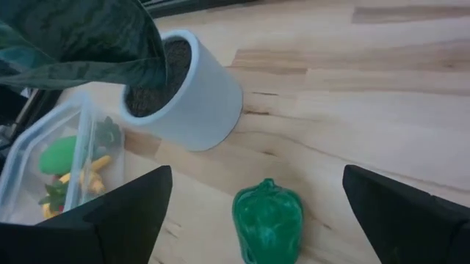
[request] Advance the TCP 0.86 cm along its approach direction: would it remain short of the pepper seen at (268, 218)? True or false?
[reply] True.
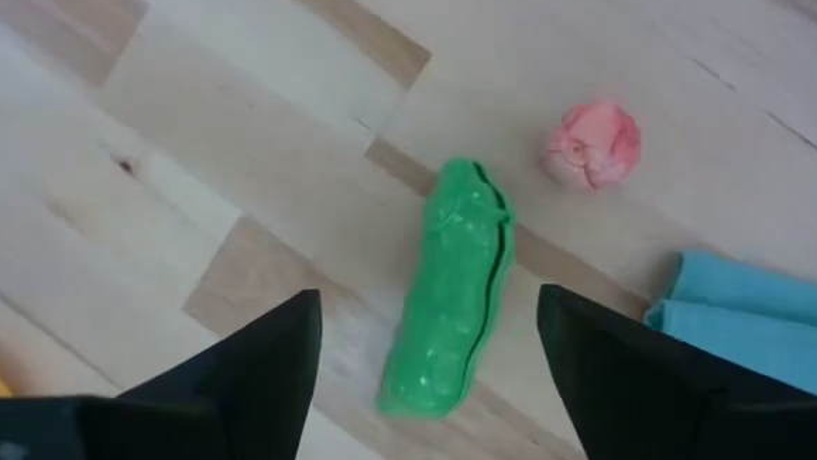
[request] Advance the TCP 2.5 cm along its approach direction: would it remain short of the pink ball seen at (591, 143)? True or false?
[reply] True.
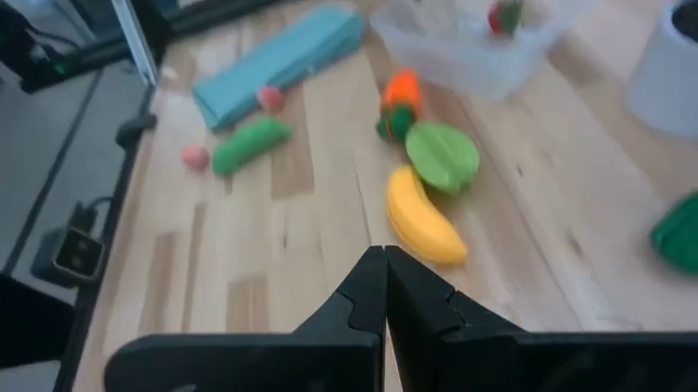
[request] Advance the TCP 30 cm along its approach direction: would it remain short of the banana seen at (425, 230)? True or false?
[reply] False.
